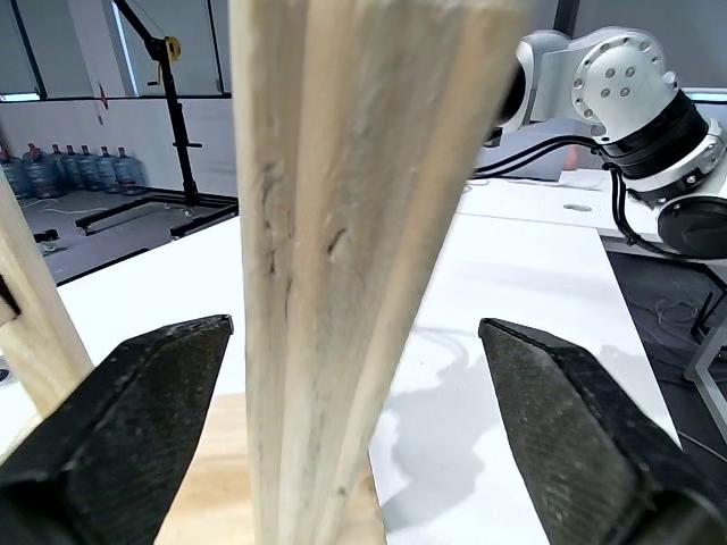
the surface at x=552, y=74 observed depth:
25.3 centimeters
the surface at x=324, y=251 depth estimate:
7.2 centimeters
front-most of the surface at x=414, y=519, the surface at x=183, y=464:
The surface at x=183, y=464
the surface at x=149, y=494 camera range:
6.2 centimeters
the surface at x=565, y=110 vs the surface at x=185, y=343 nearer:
The surface at x=185, y=343
